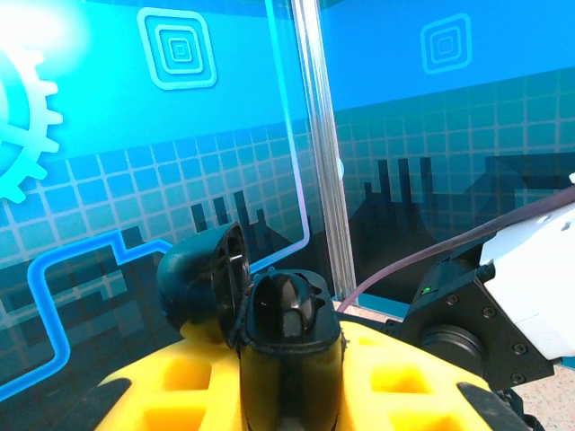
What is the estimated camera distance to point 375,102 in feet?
2.13

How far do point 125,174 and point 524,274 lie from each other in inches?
19.03

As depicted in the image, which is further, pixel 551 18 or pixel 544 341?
pixel 551 18

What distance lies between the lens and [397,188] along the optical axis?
0.67 meters

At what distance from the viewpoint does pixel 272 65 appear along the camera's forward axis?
0.66 m

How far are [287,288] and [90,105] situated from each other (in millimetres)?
494

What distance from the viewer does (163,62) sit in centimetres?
52.1

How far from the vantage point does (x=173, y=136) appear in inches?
21.23

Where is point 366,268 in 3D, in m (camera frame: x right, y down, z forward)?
(0.178, 0.122, 0.790)

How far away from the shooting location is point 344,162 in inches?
29.22

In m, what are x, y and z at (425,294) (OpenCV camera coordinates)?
(0.081, 0.047, 0.205)

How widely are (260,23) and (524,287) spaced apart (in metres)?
0.63

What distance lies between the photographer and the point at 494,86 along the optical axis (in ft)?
1.67

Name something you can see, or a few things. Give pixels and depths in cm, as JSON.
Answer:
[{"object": "walls", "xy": [404, 108], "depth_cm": 61.4}, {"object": "open black charging case", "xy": [288, 333], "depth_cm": 6.7}]

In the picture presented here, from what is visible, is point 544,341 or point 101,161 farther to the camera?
point 101,161

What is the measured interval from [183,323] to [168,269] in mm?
12

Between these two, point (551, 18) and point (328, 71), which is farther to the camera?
point (328, 71)

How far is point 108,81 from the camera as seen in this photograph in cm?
47.1
